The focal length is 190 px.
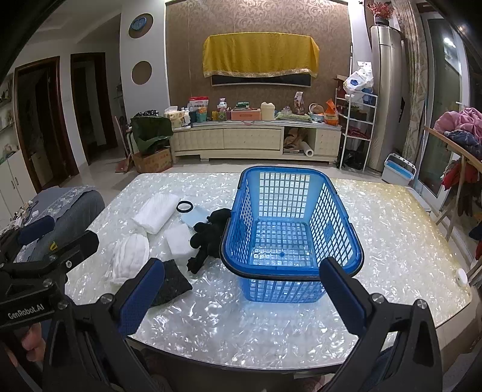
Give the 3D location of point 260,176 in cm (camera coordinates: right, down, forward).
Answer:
(3.8, -5.8, 37.9)

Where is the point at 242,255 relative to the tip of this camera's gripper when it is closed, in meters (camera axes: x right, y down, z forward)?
(-0.001, 0.042, 0.153)

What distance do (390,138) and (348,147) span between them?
1.645ft

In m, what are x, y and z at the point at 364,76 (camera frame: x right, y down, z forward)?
(1.089, -1.149, 1.070)

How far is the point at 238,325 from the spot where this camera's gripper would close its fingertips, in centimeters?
18.6

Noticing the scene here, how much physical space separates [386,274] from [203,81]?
208.4 cm

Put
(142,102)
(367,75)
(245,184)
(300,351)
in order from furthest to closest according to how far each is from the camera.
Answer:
(142,102)
(367,75)
(245,184)
(300,351)

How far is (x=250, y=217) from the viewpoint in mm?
382

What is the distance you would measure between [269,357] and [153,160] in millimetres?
1729

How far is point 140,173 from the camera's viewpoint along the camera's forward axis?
1.654 m

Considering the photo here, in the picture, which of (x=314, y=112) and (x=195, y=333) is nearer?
(x=195, y=333)

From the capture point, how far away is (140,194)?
1.848 feet

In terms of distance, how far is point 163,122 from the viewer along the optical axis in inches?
53.49

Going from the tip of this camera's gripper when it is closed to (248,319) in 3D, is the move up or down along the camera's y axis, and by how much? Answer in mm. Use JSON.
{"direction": "down", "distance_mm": 141}

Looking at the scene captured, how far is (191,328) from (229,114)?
1.635m

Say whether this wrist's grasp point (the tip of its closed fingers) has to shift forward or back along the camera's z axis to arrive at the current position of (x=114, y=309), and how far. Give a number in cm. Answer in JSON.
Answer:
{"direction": "back", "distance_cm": 7.4}

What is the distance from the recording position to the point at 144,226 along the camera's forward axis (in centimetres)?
38.9

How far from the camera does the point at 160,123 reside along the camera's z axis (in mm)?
1369

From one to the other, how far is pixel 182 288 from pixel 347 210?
448mm

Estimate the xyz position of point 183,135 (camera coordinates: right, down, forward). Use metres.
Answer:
(-0.561, -0.667, 1.636)

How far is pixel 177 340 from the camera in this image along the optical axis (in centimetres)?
21.6

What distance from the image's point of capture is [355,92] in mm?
1177

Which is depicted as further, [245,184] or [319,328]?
[245,184]

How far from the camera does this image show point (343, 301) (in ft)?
0.239

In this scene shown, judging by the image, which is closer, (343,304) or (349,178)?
(343,304)

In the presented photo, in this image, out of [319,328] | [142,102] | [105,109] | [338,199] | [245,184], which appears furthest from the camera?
[105,109]

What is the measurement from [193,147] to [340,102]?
1566mm
